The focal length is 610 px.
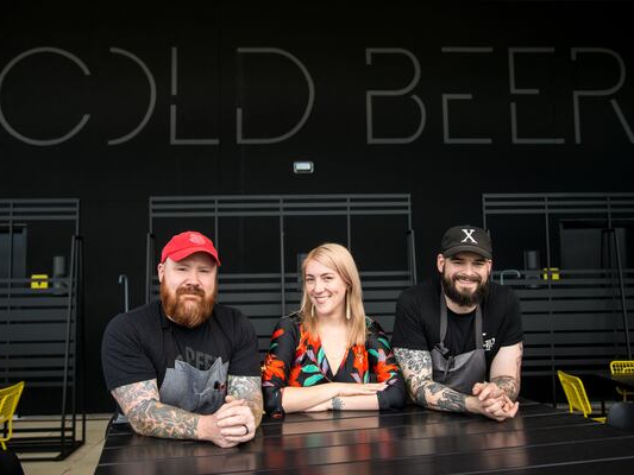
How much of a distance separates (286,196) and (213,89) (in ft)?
5.39

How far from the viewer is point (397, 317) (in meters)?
2.63

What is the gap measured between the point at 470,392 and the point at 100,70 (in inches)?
225

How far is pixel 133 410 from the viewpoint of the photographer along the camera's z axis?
196 cm

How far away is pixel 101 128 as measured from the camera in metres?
6.67

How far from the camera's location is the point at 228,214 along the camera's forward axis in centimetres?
617

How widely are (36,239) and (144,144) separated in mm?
1524

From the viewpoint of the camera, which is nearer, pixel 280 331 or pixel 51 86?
pixel 280 331

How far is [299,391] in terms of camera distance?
2.27 meters

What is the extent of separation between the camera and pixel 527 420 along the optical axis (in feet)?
6.62

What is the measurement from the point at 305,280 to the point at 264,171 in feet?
14.1

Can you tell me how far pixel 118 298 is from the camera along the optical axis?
6.47 m

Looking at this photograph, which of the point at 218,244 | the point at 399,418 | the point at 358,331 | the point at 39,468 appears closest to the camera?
the point at 399,418

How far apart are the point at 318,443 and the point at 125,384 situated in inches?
28.4

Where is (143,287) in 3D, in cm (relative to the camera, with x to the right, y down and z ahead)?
(-185, 54, 645)

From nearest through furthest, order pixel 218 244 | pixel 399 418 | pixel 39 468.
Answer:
pixel 399 418 < pixel 39 468 < pixel 218 244

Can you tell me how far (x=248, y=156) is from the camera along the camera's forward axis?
6765 mm

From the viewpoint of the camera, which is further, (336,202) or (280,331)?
(336,202)

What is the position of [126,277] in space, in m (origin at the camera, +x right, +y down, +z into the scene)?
(-1.99, 0.42, 6.34)

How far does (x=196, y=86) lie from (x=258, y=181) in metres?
1.27

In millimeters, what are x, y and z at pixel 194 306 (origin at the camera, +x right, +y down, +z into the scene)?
(-436, 248, 2158)

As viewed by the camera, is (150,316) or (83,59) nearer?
(150,316)

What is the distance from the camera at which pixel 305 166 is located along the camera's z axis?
674 centimetres
